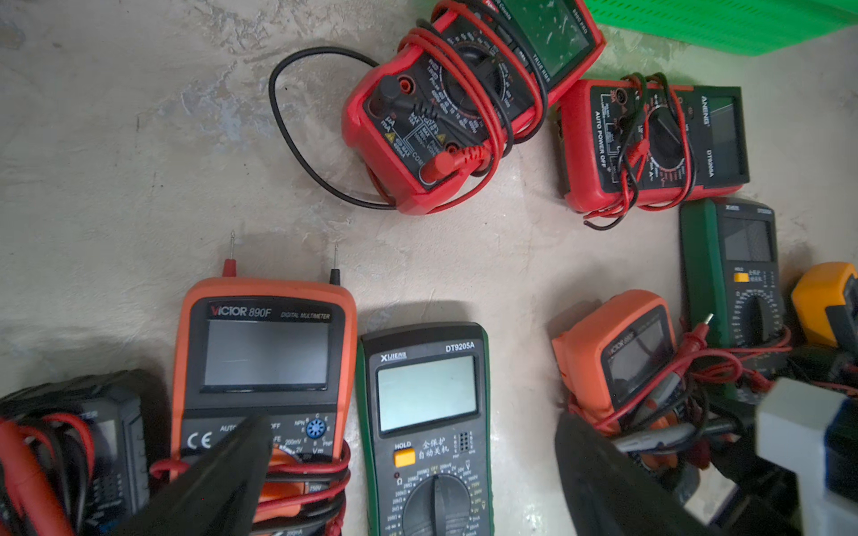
Which of the red meter at pixel 650,144 or the green meter at pixel 428,395 survives longer if the picture is cropped upward from its bottom?
Answer:
the red meter
Using the usual image convention with the origin at the top-left corner, which has a smaller row index: the green meter at pixel 428,395 or the red meter at pixel 650,144?
Answer:
the red meter
If a detector's box slid from the red meter at pixel 650,144 onto the orange meter at pixel 263,344 by mistake, did it slide left or right?
Answer:
left
After rotating the frame by 180°, which direction from the red meter at pixel 650,144, left or right, would you look to find the orange meter at pixel 263,344?
Answer:
right
